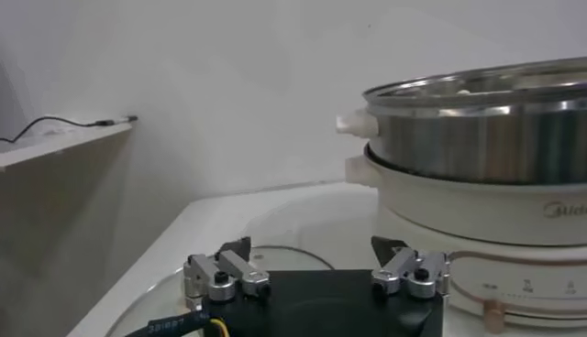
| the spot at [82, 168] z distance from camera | 28.9 inches |
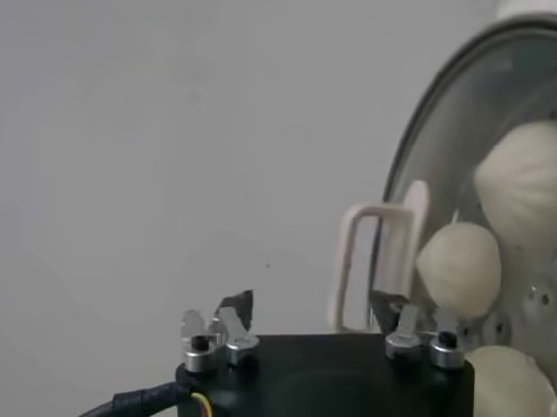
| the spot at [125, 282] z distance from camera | 21.4 inches |
